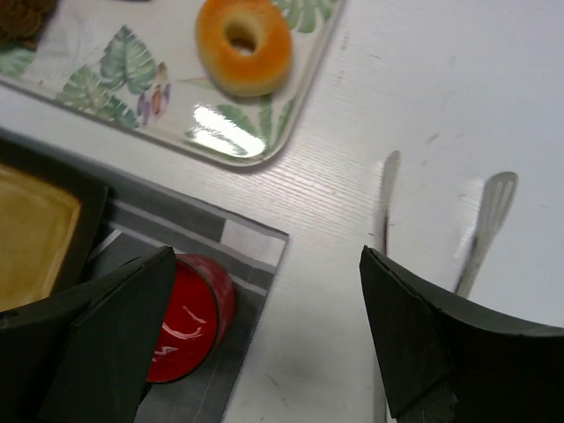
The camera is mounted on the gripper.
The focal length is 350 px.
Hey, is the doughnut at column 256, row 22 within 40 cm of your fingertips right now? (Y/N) Y
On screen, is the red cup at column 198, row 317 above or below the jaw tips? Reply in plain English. In the image, the red cup at column 198, row 317 is below the jaw tips.
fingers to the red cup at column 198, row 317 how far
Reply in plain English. The red cup at column 198, row 317 lies roughly 6.3 in from the fingertips.
